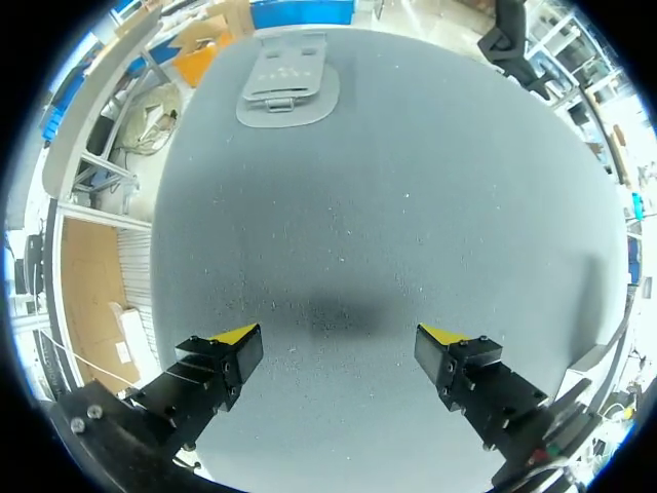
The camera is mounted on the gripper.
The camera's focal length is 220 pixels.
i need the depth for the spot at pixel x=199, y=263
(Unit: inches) roughly 5.2in
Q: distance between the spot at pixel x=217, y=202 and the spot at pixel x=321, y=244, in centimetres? roughly 8.2cm
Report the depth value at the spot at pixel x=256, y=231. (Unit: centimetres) roughly 13.5cm
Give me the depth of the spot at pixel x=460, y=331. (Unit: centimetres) roughly 13.8cm
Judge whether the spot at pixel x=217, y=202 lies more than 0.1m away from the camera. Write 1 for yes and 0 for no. 1
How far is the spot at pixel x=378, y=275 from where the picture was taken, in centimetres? roughly 13.7cm
